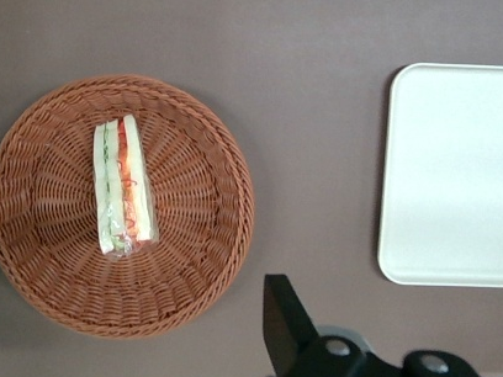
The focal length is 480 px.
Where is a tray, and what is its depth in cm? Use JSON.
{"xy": [480, 174], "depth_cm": 56.6}
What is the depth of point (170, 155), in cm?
55.6
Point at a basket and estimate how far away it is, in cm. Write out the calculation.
Position in the image: (40, 191)
Edge pixels: (118, 77), (118, 336)
Span in the image = 336 - 77 = 259 px
True span ≈ 28.8 cm
Distance = focal length × true span / span in the image = 480 × 28.8 / 259 = 53.4 cm
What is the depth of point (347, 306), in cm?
58.3
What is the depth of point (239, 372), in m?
0.591
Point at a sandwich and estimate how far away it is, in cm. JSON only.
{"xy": [123, 184], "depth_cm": 47.6}
